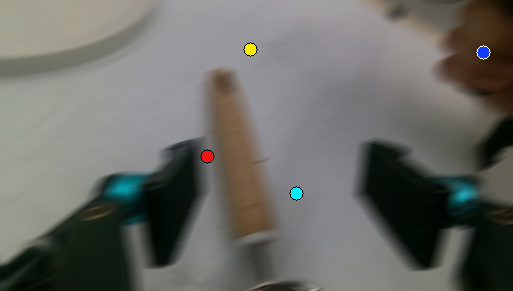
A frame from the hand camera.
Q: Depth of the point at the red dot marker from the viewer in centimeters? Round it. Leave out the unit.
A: 16
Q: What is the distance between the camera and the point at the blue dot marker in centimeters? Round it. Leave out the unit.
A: 17
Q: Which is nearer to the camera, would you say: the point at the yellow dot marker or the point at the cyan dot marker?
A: point at the cyan dot marker
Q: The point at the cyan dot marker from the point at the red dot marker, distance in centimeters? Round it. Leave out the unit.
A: 6
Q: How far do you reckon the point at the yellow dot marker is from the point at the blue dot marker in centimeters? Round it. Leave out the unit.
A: 17
